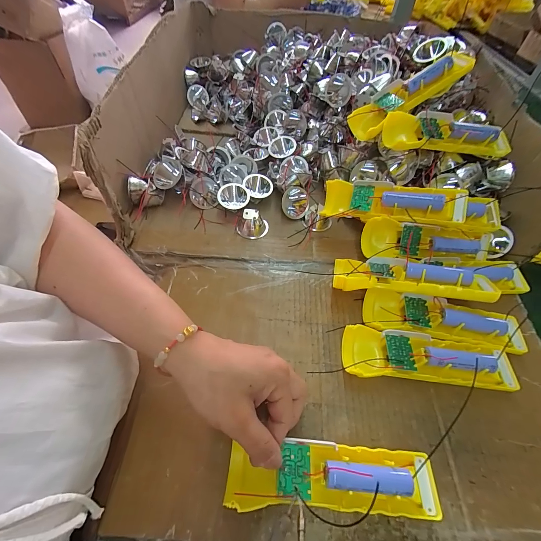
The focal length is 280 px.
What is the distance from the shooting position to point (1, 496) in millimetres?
131

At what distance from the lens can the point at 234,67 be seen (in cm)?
52.8

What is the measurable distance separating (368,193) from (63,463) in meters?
0.357

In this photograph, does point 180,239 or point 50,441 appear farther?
point 180,239

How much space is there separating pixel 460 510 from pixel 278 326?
209 mm

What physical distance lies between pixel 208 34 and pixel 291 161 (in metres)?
0.365

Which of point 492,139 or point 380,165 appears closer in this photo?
point 492,139

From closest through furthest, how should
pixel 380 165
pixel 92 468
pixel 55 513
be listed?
pixel 55 513 < pixel 92 468 < pixel 380 165

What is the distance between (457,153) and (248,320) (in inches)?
12.55

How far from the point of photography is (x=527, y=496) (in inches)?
8.54

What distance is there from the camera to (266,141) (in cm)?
45.5

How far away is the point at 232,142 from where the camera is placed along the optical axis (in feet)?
1.443

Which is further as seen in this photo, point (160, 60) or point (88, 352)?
point (160, 60)

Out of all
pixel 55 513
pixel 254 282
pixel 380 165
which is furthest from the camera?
pixel 380 165

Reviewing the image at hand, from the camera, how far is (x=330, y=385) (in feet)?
0.904

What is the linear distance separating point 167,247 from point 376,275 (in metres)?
0.252

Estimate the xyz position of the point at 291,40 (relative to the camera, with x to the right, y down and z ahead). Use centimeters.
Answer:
(4.0, -43.7, 52.9)

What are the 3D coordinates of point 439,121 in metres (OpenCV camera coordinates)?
(0.199, -0.175, 0.328)

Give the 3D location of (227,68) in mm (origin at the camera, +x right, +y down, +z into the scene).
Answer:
(-82, -385, 532)

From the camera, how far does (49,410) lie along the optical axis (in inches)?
6.35

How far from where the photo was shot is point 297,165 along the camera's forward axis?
419 mm

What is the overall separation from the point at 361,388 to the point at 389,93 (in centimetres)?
35.4

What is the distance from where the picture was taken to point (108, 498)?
22.4 centimetres
